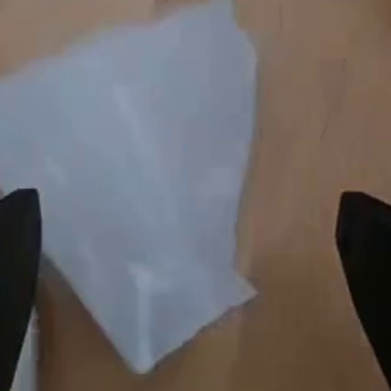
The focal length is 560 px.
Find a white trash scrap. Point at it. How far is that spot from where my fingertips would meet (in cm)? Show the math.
Where the fingertips would meet: pixel (184, 217), depth ≈ 10.9 cm
White trash scrap: pixel (127, 170), depth ≈ 14.9 cm
Ahead = object depth - fingertip depth = 14.9 - 10.9 = 4.0 cm
Right of the fingertips ≈ -1.1 cm
Down from the fingertips ≈ -0.6 cm
Distance = √(ahead² + right² + down²) = √(4.0² + (-1.1)² + (-0.6)²) = 4.2 cm
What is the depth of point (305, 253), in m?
0.142
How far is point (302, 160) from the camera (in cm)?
15.0
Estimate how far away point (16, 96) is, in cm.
15.7
